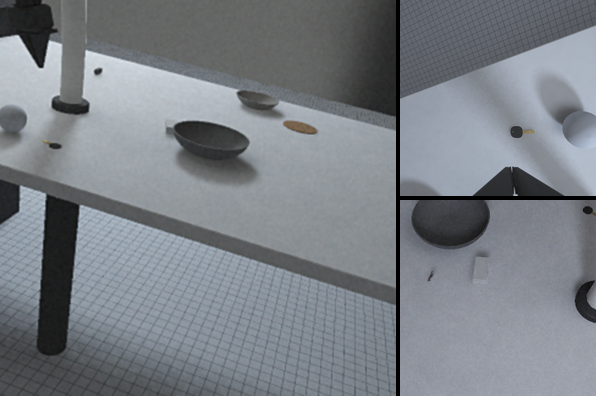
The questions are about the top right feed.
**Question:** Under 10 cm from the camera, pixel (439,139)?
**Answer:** No

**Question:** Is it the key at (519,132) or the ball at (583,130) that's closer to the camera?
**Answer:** That would be the ball.

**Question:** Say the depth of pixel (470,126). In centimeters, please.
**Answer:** 28.9 cm or so.

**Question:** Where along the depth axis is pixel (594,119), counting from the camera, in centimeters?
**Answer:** Roughly 20.2 cm.

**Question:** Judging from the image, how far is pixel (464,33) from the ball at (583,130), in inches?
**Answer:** The distance is about 40.2 in.

